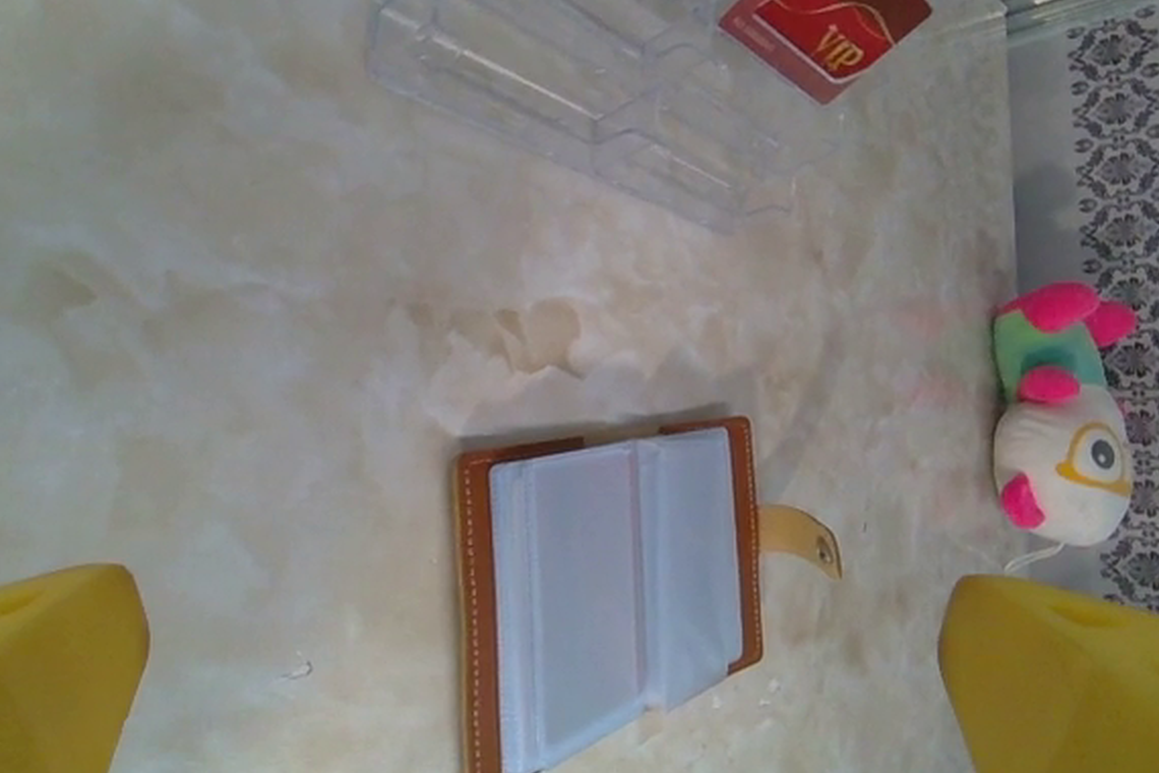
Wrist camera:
Q1. Using a depth slice that isolates whichever of the plush toy and the red credit card located at <830, 7> is nearer, would the slice exclude the red credit card located at <830, 7>?
A1. no

Q2. A tight bounding box around the plush toy must grow to also include the red credit card located at <830, 7>. Which side edge has to be pushed outward, the left or right one?
A2. left

Q3. To tow the plush toy toward the nearer side edge of the picture, do you pull it left?
A3. no

Q4. A laser rangefinder at the camera fires one pulse that strikes both the red credit card located at <830, 7> and the plush toy. Does the reflection off the red credit card located at <830, 7> come back later?
A4. no

